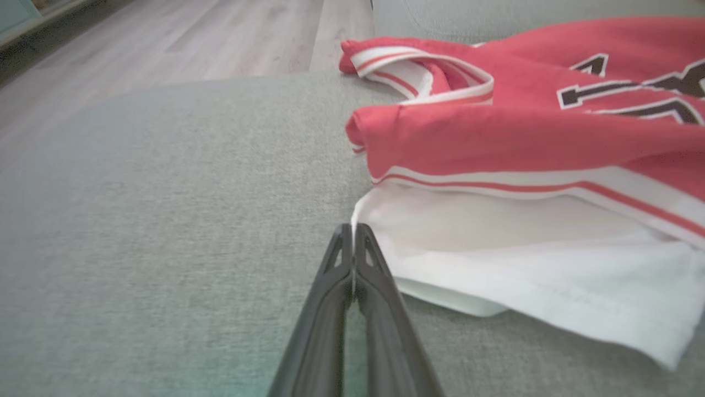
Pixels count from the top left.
- Checking: how far is the surface at (463,302) from the surface at (418,205) (m)?
- ~0.043 meters
- Not the pixel distance, the real one: how far is the surface at (171,247) from the surface at (580,45) (m)?
- ~0.308 meters
- Which of these two is further from the camera: the surface at (418,205), the surface at (242,328)?
- The surface at (418,205)
- Depth estimate for the surface at (171,247), please. I need it in m.
- ~0.122 meters
- Determine whether the surface at (463,302) or the surface at (460,97) is closer to the camera.
- The surface at (463,302)
